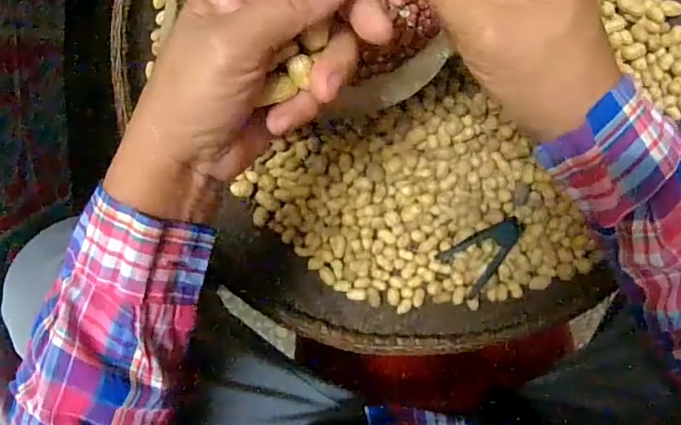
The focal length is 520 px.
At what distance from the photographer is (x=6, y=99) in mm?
339

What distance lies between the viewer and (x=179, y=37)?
0.663 feet

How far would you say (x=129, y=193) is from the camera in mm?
220

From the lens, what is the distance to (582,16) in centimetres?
17.3

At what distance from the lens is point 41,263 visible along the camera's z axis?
1.026 ft

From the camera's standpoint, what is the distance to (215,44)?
0.19m

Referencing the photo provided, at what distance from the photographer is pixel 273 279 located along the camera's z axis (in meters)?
0.44
